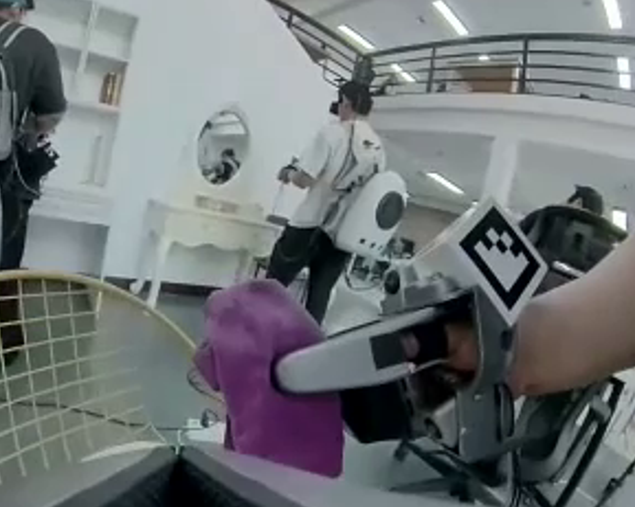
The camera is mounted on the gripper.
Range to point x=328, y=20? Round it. Roughly 6.5 m
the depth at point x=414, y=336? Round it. Roughly 0.2 m
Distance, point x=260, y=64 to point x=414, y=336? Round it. Roughly 2.8 m
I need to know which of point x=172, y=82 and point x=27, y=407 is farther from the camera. Point x=172, y=82
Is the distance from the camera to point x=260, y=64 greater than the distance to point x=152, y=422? Yes
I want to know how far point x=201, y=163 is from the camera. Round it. Roughly 2.3 m
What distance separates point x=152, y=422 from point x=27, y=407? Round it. Roughly 0.5 m
